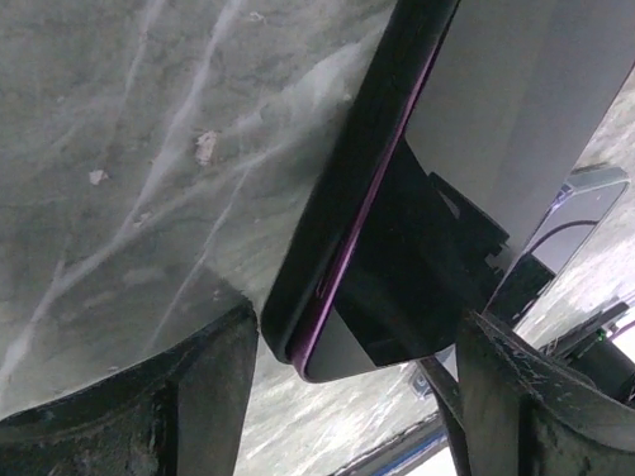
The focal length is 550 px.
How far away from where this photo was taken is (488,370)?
3.93 inches

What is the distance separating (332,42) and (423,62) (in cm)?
2.1

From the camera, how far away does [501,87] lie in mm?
135

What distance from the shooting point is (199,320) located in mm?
143

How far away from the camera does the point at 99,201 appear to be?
0.101 metres

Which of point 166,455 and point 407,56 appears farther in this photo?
point 407,56

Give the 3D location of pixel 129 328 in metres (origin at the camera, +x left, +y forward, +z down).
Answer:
(0.042, 0.129, 0.021)

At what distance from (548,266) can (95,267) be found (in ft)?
0.724

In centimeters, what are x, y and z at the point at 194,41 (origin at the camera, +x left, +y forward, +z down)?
(1.9, 9.0, -3.1)

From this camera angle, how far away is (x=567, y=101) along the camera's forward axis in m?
0.162

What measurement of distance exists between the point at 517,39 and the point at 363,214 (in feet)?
0.183

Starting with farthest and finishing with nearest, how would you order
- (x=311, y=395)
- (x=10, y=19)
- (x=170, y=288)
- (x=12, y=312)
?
(x=311, y=395)
(x=170, y=288)
(x=12, y=312)
(x=10, y=19)

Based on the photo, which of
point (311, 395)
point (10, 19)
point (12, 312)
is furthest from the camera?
point (311, 395)

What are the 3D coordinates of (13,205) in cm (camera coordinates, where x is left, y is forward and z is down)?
(4.8, 9.2, -0.5)

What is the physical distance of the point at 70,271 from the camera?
10.8 cm

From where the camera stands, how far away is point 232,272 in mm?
137

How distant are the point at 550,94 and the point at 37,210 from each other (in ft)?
0.431

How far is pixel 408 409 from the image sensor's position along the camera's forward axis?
34.2 centimetres

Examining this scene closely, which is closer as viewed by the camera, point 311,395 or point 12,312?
point 12,312

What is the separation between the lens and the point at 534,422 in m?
0.073

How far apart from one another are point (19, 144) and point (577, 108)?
0.154m

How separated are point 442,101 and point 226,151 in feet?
0.166

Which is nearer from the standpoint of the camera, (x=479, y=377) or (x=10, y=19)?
(x=10, y=19)
